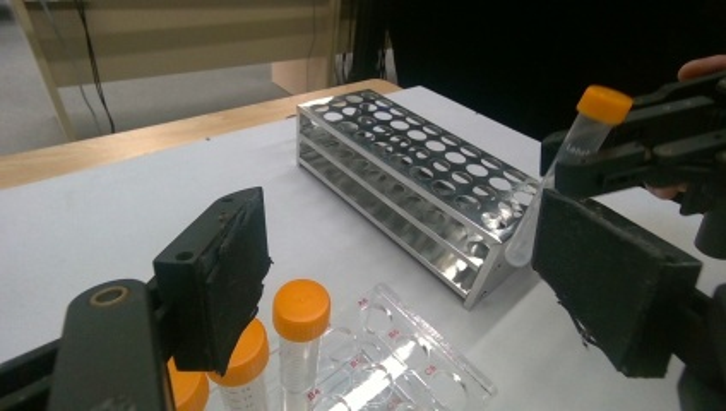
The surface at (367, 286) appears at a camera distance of 11.7 inches.
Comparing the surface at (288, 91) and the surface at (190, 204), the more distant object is the surface at (288, 91).
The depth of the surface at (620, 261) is 2.8 inches.
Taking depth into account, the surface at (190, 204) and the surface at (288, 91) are 79.9 inches apart.
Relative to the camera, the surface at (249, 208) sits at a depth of 3.3 inches.
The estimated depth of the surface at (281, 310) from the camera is 5.1 inches.
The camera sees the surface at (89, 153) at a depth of 16.8 inches.
